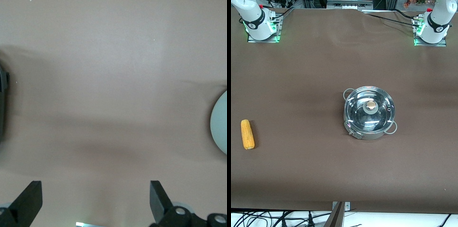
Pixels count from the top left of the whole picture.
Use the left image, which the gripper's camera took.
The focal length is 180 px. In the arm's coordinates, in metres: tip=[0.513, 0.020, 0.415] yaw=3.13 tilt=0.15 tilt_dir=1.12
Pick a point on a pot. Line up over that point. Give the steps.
Pot: pixel (225, 123)
Going straight down, the gripper lands at: (113, 106)
Error right in the image: about 0.294 m
Error up in the image: about -0.031 m
Image right, in the arm's axes = (cos(yaw), sin(yaw)) = (cos(3.13), sin(3.13)) = (-1.000, 0.012)
Image up, in the arm's axes = (-sin(yaw), cos(yaw)) = (-0.012, -1.000)
Move = error right * image right + error up * image up = 0.294 * (-1.000, 0.012) + (-0.031) * (-0.012, -1.000) = (-0.294, 0.035) m
New position = tip + move = (0.513, 0.020) + (-0.294, 0.035) = (0.219, 0.055) m
Length of the move = sqrt((-0.294)^2 + 0.035^2) = 0.296 m
Lined up to begin with (within 0.02 m)? 0.296 >= 0.02, so no
